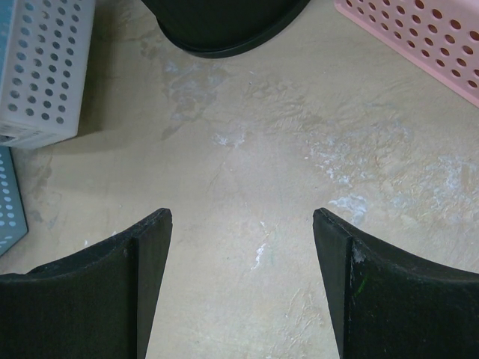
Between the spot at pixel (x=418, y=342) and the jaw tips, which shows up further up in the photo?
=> the jaw tips
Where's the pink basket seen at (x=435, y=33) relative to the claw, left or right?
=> right
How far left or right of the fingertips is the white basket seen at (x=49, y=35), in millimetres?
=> 229 mm to the left
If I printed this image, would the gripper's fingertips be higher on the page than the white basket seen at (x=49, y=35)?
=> no
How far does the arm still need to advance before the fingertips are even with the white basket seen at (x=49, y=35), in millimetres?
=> about 269 mm
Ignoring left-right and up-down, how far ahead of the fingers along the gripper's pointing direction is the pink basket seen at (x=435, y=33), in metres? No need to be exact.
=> about 0.14 m
